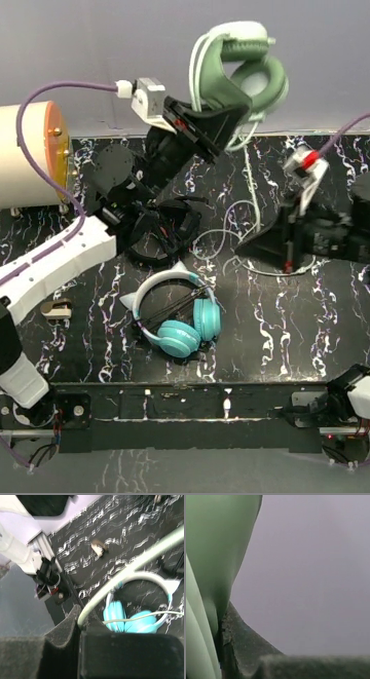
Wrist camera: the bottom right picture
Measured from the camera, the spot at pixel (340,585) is 49.7 cm away.
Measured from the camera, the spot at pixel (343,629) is 49.4 cm away.
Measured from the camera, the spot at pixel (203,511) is 10.0 cm away.
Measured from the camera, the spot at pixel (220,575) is 10.7 cm away.
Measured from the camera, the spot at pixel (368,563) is 49.3 cm away.
